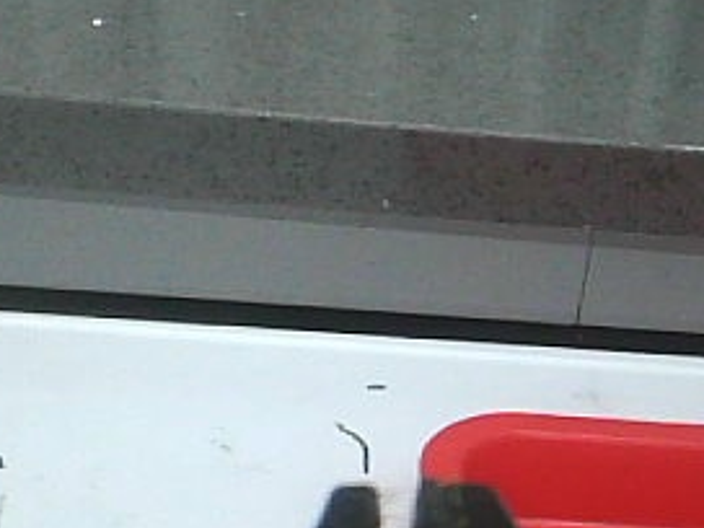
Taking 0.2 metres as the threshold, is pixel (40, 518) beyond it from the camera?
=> Yes.
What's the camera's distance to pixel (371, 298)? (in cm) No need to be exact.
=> ~55 centimetres.
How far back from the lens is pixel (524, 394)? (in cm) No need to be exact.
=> ~51 centimetres.
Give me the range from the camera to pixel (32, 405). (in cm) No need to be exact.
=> ~48 centimetres.
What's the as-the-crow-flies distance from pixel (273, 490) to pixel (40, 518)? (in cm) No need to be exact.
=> ~8 centimetres.
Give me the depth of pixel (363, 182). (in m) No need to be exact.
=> ~0.52 metres.
